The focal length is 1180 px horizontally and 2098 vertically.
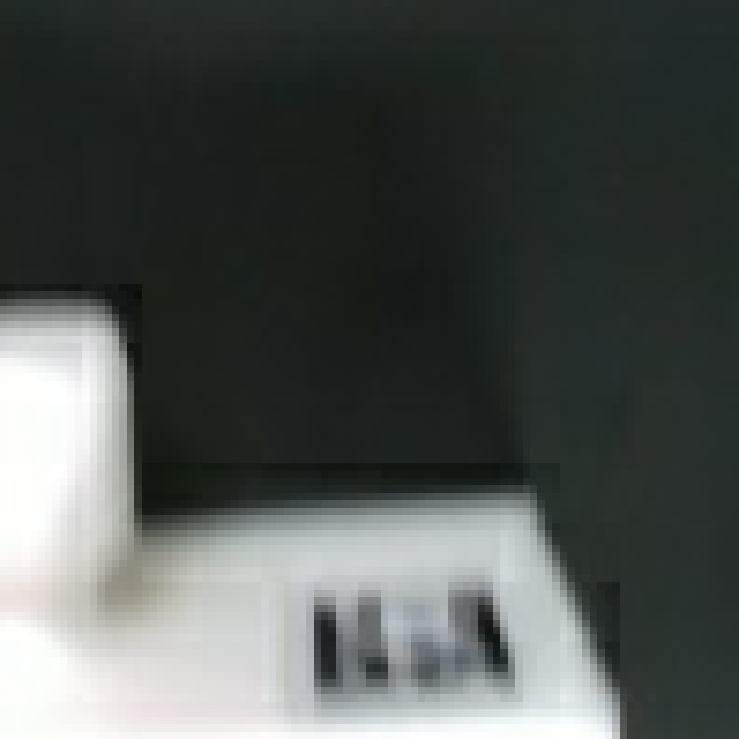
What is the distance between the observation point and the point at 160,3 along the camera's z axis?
13.8cm

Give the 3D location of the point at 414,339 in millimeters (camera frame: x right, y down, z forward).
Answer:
(6, -2, 145)

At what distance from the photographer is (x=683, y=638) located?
0.15 meters

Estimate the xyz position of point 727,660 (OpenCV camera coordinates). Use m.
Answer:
(0.047, 0.021, 0.153)

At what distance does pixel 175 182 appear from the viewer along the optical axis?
0.14 m

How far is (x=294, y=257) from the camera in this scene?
0.14 m

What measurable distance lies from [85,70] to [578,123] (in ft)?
0.19

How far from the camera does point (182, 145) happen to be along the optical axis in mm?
140

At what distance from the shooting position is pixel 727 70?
142 mm

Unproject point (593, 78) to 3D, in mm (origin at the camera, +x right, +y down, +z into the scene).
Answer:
(27, -20, 141)

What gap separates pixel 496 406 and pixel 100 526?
0.05 metres

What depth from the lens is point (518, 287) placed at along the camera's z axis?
144mm

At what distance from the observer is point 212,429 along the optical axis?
145 millimetres

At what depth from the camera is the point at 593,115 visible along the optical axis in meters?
0.14

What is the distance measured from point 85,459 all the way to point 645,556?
72 mm

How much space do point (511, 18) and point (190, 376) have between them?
0.05 m
